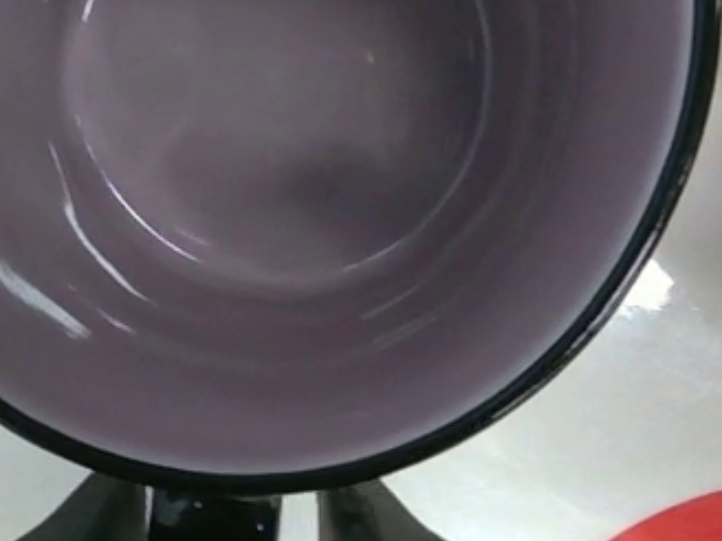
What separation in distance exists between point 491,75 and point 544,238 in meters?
0.05

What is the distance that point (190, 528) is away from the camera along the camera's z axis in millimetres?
111

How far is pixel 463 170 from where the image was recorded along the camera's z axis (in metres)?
0.16

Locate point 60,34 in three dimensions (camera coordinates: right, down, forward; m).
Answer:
(-0.047, -0.037, 0.147)

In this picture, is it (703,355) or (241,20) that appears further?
(703,355)

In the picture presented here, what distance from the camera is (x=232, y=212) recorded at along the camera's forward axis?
6.56 inches

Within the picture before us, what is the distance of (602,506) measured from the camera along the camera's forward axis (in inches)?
7.43

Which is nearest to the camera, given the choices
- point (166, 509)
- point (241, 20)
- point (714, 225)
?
point (166, 509)

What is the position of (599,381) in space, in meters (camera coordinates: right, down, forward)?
(0.044, 0.021, 0.185)

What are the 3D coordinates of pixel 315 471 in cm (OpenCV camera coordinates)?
(-0.5, 2.0, 9.5)

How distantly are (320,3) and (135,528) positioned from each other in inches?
3.54

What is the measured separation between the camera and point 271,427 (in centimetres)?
10.1

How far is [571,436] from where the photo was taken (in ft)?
0.61

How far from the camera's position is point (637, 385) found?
0.18 m

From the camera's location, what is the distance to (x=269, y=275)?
168 millimetres

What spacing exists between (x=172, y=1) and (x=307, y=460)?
0.09 m

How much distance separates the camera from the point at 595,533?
0.622 feet

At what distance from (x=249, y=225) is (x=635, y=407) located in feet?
0.27

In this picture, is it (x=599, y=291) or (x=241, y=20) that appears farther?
(x=241, y=20)

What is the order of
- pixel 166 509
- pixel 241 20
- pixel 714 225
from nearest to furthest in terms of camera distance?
pixel 166 509 → pixel 241 20 → pixel 714 225

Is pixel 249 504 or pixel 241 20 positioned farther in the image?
pixel 241 20

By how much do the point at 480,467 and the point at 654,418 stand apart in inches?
1.31
